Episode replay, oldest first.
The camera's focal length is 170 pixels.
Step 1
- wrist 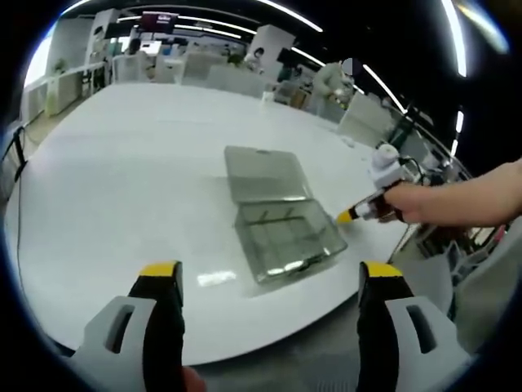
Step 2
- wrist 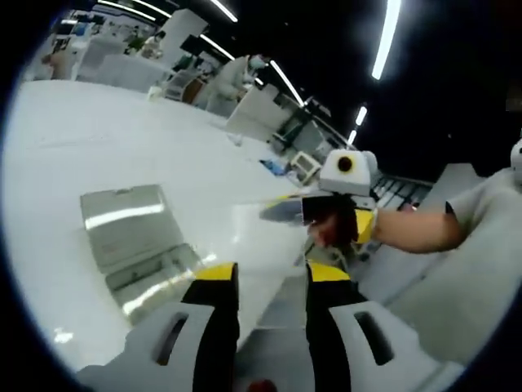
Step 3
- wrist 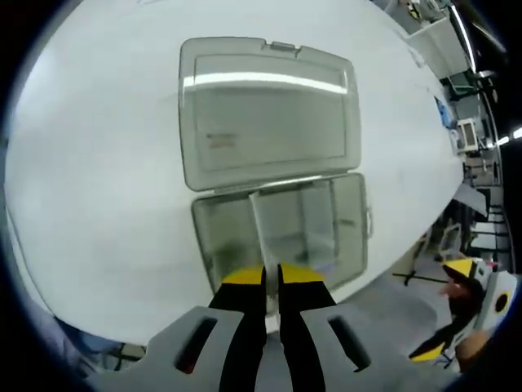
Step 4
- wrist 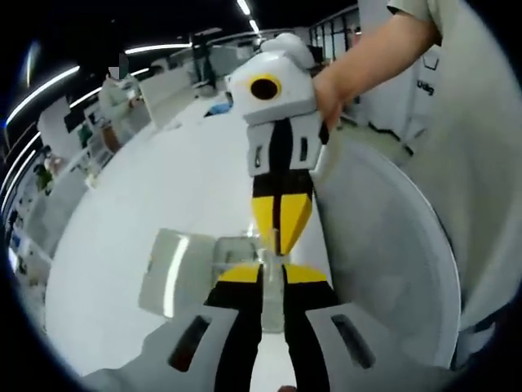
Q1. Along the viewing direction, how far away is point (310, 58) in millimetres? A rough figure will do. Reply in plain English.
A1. The depth is 127 mm.

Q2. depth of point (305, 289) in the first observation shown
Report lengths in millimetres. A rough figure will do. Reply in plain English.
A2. Roughly 230 mm from the viewpoint.

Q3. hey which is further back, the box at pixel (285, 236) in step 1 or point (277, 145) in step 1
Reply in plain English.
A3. It would be point (277, 145) in step 1.

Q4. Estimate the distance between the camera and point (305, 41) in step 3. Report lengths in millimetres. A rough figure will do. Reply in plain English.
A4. Looks like 198 mm.

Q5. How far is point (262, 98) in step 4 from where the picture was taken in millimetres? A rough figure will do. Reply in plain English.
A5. It's 137 mm away.

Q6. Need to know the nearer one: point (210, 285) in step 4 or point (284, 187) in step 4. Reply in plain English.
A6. The nearer one is point (284, 187) in step 4.

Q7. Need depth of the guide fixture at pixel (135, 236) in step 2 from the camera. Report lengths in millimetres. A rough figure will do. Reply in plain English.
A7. About 199 mm from the camera.

